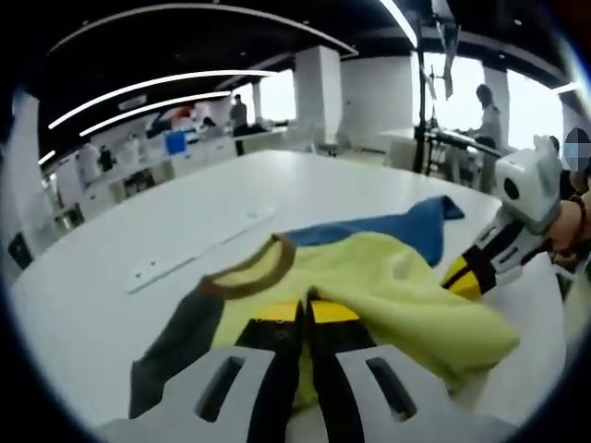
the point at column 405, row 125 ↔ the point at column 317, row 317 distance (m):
4.750
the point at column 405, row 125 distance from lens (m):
3.651
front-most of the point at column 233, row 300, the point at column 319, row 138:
point at column 233, row 300
